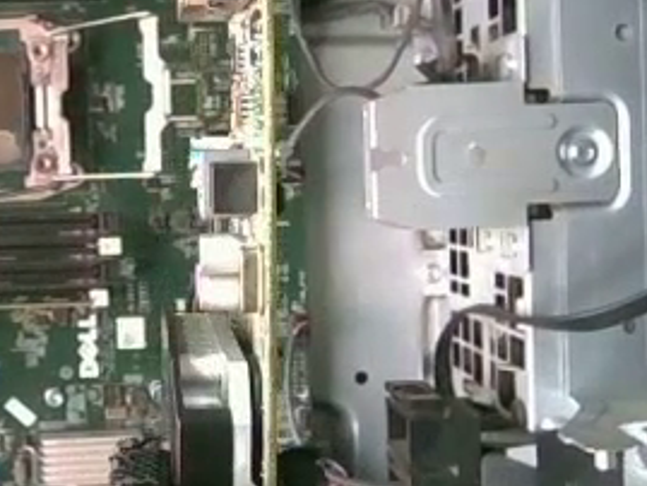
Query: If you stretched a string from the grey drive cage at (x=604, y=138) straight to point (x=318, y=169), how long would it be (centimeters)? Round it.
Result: Around 12 centimeters
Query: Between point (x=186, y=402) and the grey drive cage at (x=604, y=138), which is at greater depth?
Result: The grey drive cage at (x=604, y=138)
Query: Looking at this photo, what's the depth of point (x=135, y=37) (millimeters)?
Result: Around 385 millimeters
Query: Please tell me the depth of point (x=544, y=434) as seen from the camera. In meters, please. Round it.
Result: Around 0.34 meters
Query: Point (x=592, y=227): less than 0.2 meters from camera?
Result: No
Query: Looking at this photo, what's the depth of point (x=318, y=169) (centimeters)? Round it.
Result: Around 41 centimeters
